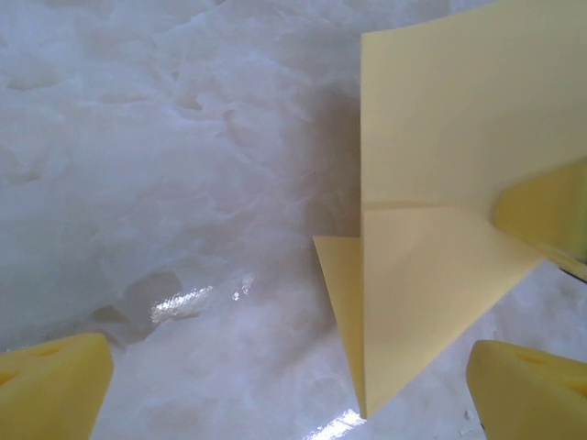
Quick check: how far is the plane at pixel 440,165 from point 407,236? Tell me briefly.
Answer:
Straight line: 3.0 centimetres.
What depth does the camera see the plane at pixel 440,165 at? Tell me briefly.
Answer:
14.1 centimetres or so.
For point 57,328 and point 276,218, which is farther from the camera? Tell me briefly.
Answer:
point 276,218
I want to know how far point 235,56 is from the camera. Tell me briefly.
Answer:
21.6 centimetres or so.
What's the distance from my viewpoint to point 407,236? Tell me briefly.
Answer:
14.3 centimetres, roughly.
